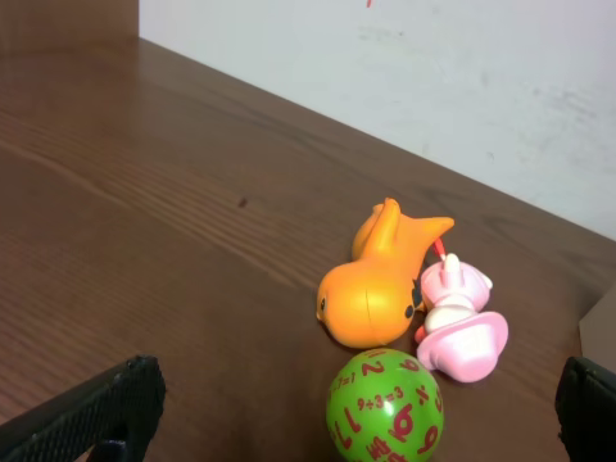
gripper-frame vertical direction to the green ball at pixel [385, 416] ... down
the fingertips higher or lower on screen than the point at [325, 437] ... higher
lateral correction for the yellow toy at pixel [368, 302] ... right
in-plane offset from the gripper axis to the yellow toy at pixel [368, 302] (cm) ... right by 1, then down by 9
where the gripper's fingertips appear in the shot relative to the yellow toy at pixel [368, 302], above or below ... below
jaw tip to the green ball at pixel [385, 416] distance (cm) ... 13
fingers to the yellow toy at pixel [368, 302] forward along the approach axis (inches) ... 6
